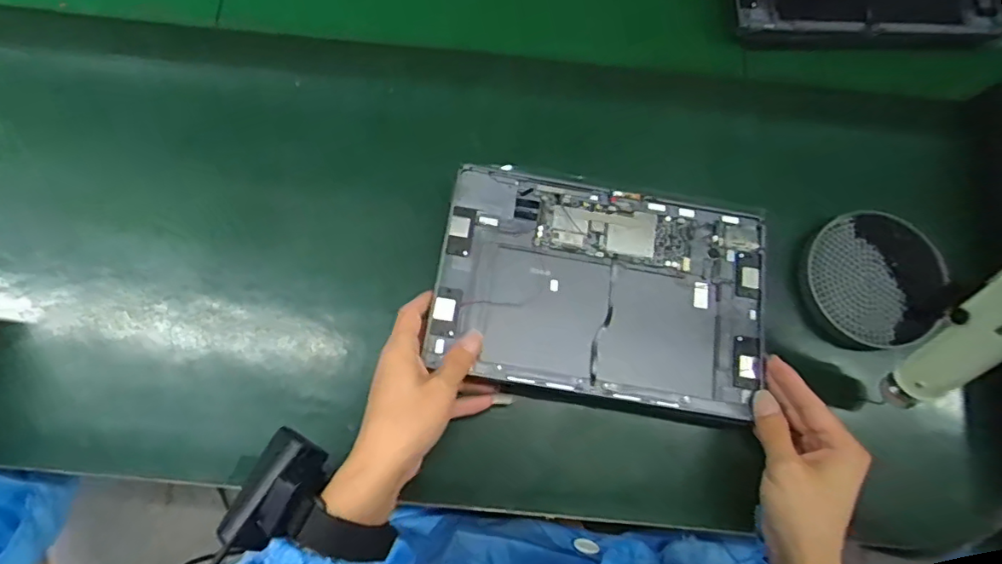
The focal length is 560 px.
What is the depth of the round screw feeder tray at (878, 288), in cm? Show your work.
Edge pixels: (803, 280), (949, 280)
Actual size ≈ 11.5 cm
Apparent size = 949 - 803 = 146 px
Distance from the camera = focal length · actual size / apparent size = 560 · 11.5 / 146 = 44.1 cm
